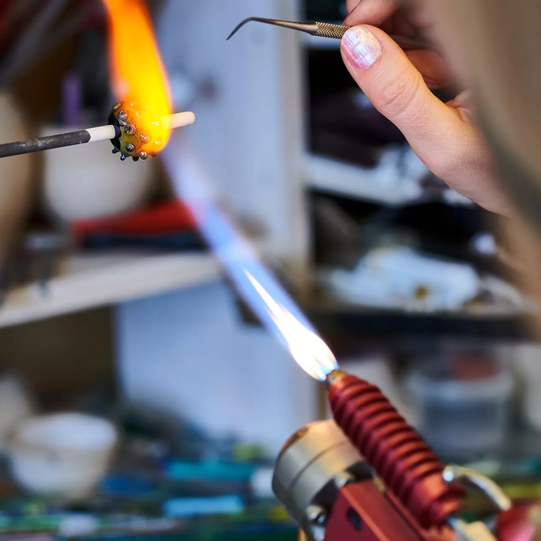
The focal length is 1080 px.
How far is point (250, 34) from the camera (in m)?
1.134
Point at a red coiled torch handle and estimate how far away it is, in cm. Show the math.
Location: (394, 449)
Edge pixels: (332, 374), (448, 517)
Size in the image = √((448 - 332)² + (517 - 374)²) = 184 px
Real size ≈ 8.6 cm
Depth = focal length × real size / size in the image = 1080 × 8.6 / 184 = 50.5 cm
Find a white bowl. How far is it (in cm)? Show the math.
Location: (62, 453)
Edge pixels: (10, 463), (115, 443)
Size in the image = √((115 - 10)² + (463 - 443)²) = 107 px
Real size ≈ 10.4 cm
Depth = focal length × real size / size in the image = 1080 × 10.4 / 107 = 105.0 cm
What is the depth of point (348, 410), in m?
0.515
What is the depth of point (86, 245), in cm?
109.0
